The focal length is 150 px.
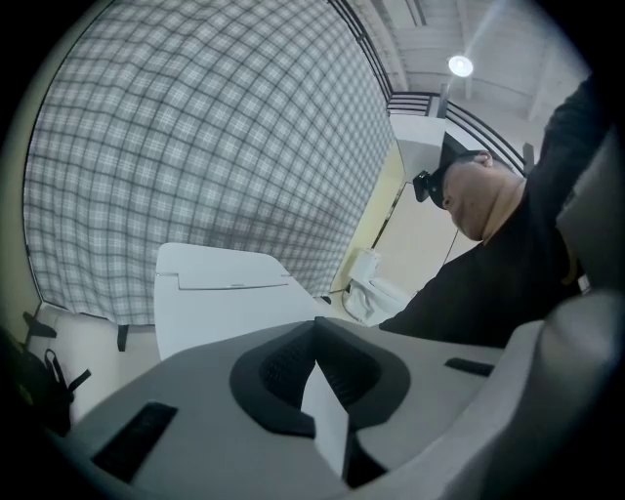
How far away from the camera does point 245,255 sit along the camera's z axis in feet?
1.586

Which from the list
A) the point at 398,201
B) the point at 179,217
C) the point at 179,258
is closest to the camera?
the point at 179,258

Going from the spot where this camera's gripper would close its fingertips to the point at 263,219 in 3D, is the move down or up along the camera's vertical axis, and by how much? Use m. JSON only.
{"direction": "up", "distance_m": 0.182}

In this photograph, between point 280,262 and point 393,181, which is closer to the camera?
point 280,262

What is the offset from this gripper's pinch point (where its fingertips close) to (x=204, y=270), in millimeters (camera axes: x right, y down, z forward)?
(-271, -2, 202)

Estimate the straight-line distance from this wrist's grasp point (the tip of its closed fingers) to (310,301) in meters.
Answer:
0.348

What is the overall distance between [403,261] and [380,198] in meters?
0.856

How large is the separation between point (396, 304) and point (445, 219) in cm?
128.4

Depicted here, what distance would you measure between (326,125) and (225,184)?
554 millimetres

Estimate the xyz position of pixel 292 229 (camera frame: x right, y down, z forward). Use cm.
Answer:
(-10.7, -10.6, 77.0)

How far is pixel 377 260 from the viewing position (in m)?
1.411

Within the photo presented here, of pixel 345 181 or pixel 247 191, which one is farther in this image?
pixel 345 181

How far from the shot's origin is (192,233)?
0.430 metres

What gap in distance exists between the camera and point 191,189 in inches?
14.77

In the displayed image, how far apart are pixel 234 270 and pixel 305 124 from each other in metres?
0.638

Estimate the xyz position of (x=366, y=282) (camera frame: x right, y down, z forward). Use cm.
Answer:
(52.5, 33.0, 137.9)

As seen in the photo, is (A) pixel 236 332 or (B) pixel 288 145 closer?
(A) pixel 236 332

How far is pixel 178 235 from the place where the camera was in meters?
0.396

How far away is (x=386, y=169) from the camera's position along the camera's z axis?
1281 mm

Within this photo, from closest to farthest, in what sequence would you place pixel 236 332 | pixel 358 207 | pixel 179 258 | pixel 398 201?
pixel 236 332 < pixel 179 258 < pixel 358 207 < pixel 398 201

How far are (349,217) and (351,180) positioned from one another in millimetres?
304

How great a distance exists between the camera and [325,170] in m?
0.743

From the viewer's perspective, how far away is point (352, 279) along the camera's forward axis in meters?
1.512

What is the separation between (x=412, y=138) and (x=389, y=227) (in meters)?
1.560

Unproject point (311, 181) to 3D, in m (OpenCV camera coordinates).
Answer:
(-0.009, -0.343, 0.707)

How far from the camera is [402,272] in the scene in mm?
1694

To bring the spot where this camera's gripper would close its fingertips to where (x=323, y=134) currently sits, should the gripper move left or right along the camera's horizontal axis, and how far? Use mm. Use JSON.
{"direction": "right", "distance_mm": 45}
